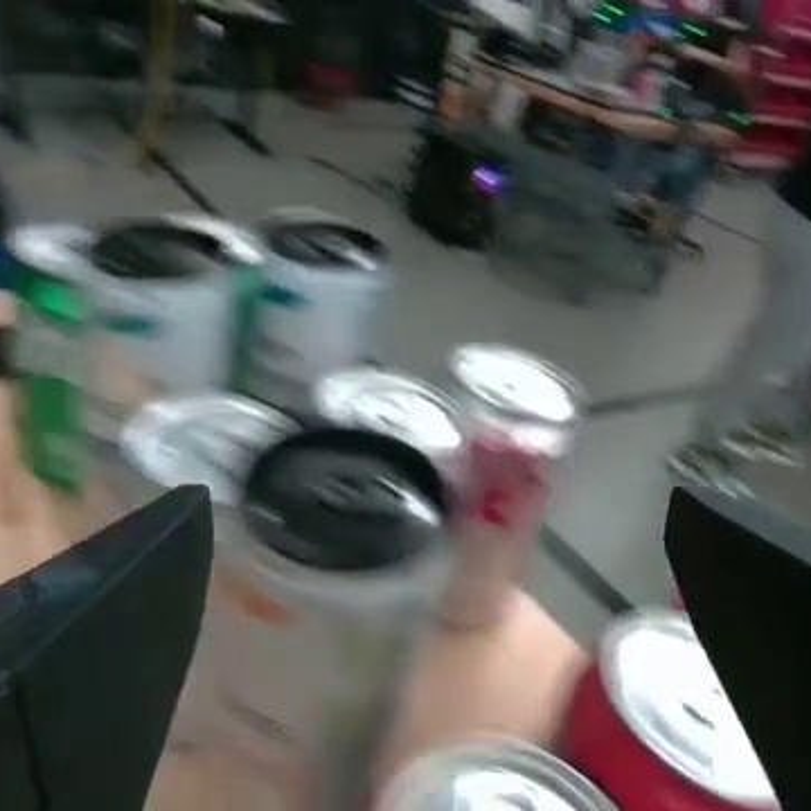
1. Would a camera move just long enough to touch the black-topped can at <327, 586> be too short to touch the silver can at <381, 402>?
yes
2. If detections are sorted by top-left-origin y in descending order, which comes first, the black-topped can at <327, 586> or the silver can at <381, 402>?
the black-topped can
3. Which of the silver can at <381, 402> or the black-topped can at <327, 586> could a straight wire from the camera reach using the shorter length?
the black-topped can
